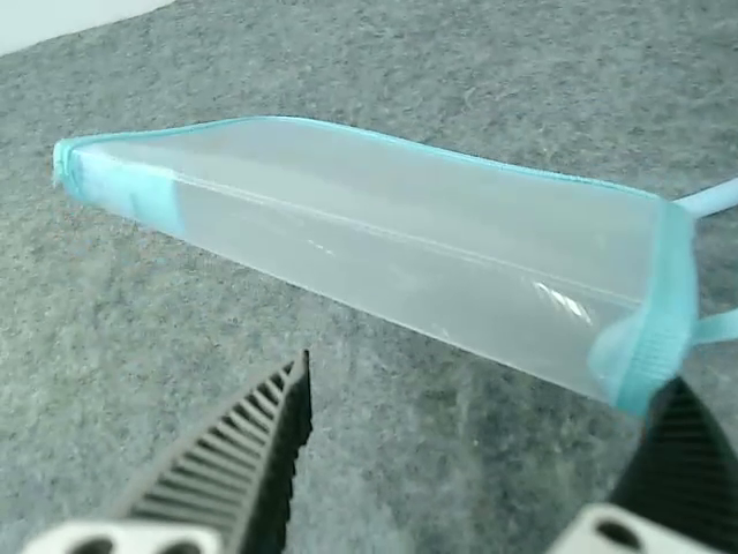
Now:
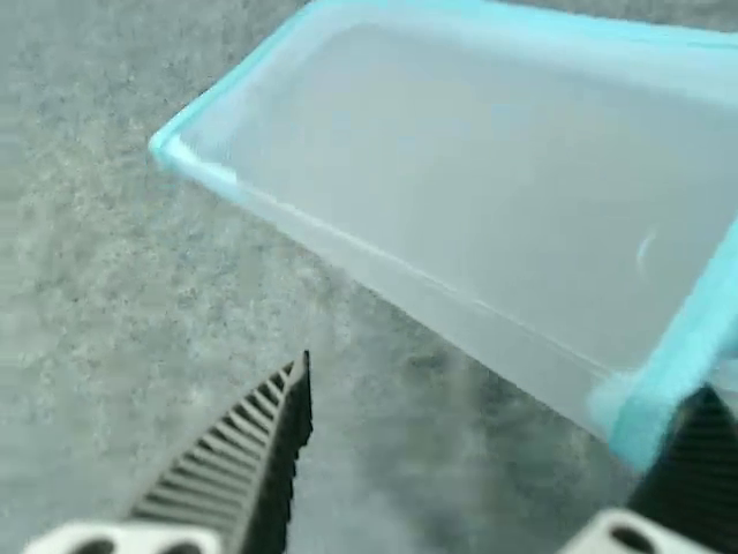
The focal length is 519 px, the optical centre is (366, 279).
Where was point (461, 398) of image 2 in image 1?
[462, 428]
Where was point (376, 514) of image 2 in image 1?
[380, 526]
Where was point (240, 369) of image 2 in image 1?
hidden
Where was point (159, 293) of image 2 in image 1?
[200, 317]
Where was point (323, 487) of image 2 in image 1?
[334, 499]
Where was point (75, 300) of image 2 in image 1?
[124, 317]
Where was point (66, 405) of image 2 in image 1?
[108, 410]
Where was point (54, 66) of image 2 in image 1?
[120, 112]
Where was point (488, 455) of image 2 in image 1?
[483, 480]
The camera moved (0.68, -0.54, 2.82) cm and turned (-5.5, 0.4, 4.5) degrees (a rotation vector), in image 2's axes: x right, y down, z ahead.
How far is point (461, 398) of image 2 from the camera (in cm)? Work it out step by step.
In image 1: (462, 428)
Lens distortion: small
Without the rotation = (462, 428) rotated by (5.5, -0.4, -4.5) degrees = (465, 368)
Parallax in y = 368 − 398 = -30 px
Pixels from centre = 368 − 279 = 89 px
Depth = (focal length × move down − pixels from centre × move ahead) / parallax = (519 × (-0.54) − 89 × 2.82) / (-30) = (-280.26 − 250.98) / (-30) = -531.24 / (-30) = 17.7 cm
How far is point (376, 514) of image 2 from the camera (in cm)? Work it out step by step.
In image 1: (380, 526)
Lens distortion: small
Without the rotation = (380, 526) rotated by (5.5, -0.4, -4.5) degrees = (393, 466)
Parallax in y = 466 − 514 = -48 px
Pixels from centre = 466 − 279 = 187 px
Depth = (focal length × move down − pixels from centre × move ahead) / parallax = (519 × (-0.54) − 187 × 2.82) / (-48) = (-280.26 − 527.34) / (-48) = -807.6 / (-48) = 16.8 cm
